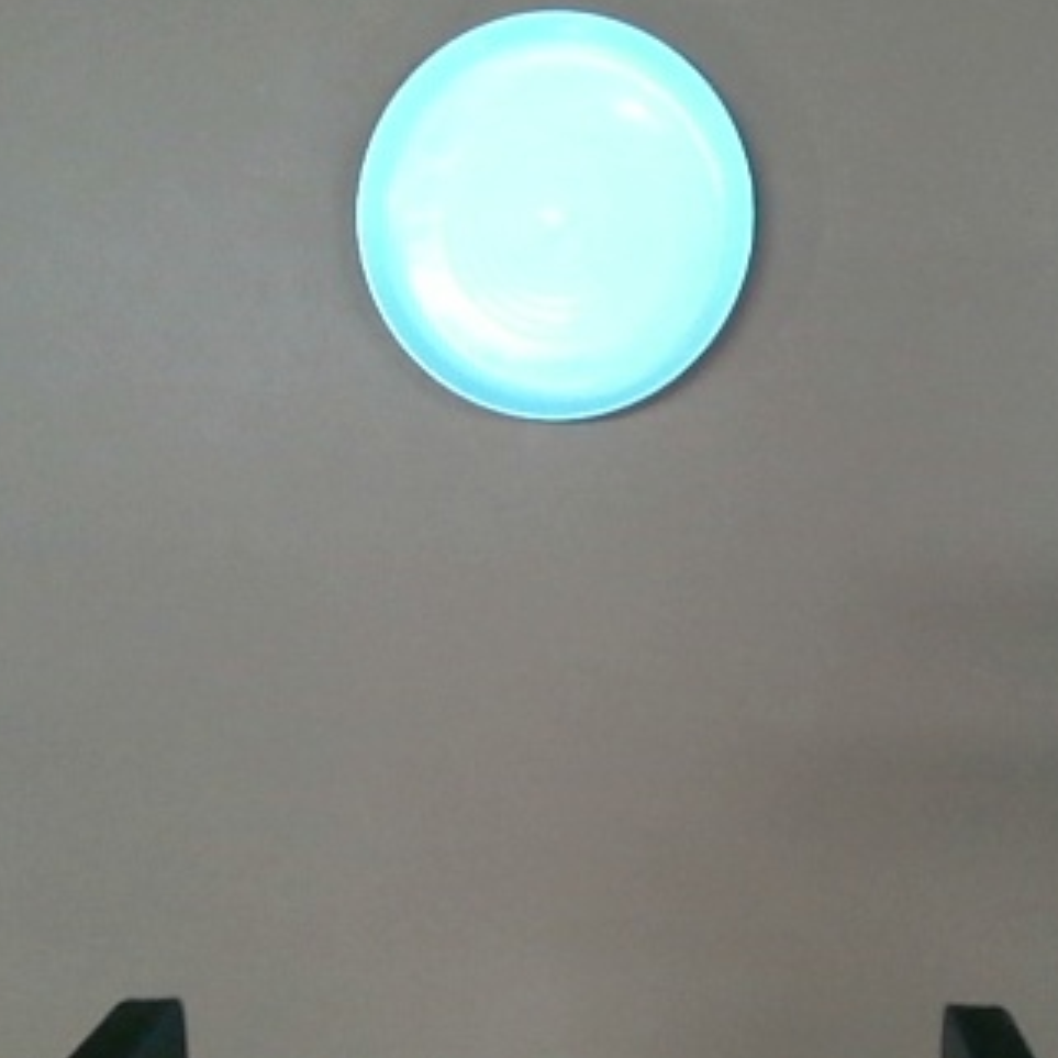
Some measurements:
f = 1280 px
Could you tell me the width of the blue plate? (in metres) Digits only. 0.185
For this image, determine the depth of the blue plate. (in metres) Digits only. 0.603
